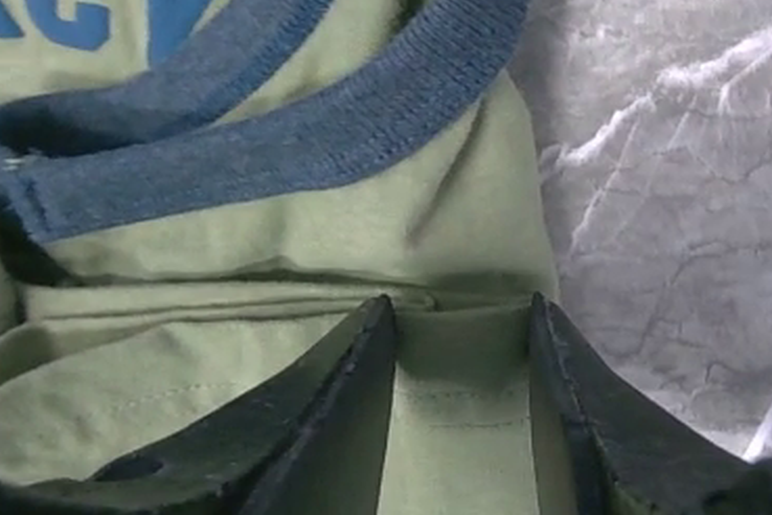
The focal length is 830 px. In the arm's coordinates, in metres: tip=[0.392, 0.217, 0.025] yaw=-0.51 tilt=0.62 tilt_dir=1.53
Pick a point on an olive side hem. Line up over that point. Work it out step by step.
Olive side hem: at (471, 344)
Going straight down, the gripper lands at: (457, 320)
Error right in the picture ≈ 0.004 m
Error up in the picture ≈ -0.003 m
Picture right, in the arm's axes = (cos(yaw), sin(yaw)) = (cos(-0.51), sin(-0.51)) = (0.873, -0.488)
Picture up, in the arm's axes = (-sin(yaw), cos(yaw)) = (0.488, 0.873)
Move = error right × picture right + error up × picture up = 0.004 × (0.873, -0.488) + (-0.003) × (0.488, 0.873) = (0.002, -0.005) m
Target = tip + move = (0.392, 0.217) + (0.002, -0.005) = (0.394, 0.212) m
Distance to move = √(0.002² + (-0.005)²) = 0.005 m
Lined up before the move (within 0.02 m)? 0.005 < 0.02, so yes
